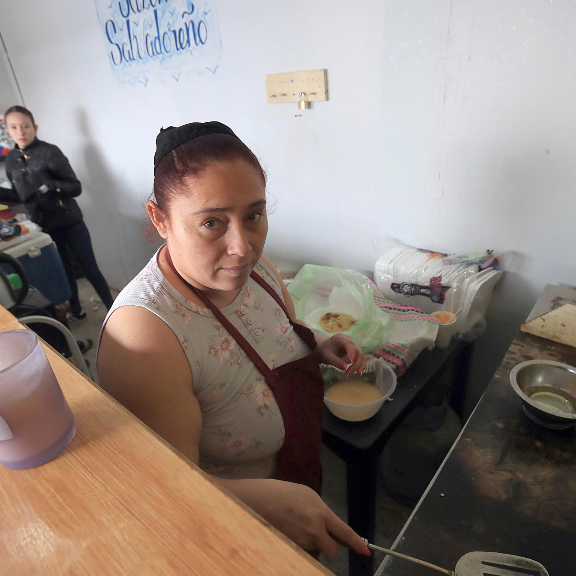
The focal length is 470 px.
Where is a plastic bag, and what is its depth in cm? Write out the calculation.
Pixel: (340, 300)
Edge pixels: (294, 278), (390, 336)
Size in the image = √((390 - 294)² + (336 - 278)²) = 112 px
Real size ≈ 28.2 cm
Distance from the camera = focal length · real size / size in the image = 470 · 28.2 / 112 = 118.3 cm
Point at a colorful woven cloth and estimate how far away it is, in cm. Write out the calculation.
Pixel: (404, 331)
Edge pixels: (358, 272), (413, 361)
Size in the image = √((413 - 358)² + (361 - 272)²) = 105 px
Real size ≈ 24.0 cm
Distance from the camera = focal length · real size / size in the image = 470 · 24.0 / 105 = 107.4 cm
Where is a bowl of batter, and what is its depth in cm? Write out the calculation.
Pixel: (359, 392)
Edge pixels: (326, 405), (395, 378)
Size in the image = √((395 - 326)² + (405 - 378)²) = 74 px
Real size ≈ 15.4 cm
Distance from the camera = focal length · real size / size in the image = 470 · 15.4 / 74 = 97.8 cm
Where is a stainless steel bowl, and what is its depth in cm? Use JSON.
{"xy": [557, 393], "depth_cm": 87.3}
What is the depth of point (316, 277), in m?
1.287
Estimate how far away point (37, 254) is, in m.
1.640
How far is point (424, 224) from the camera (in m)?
1.253
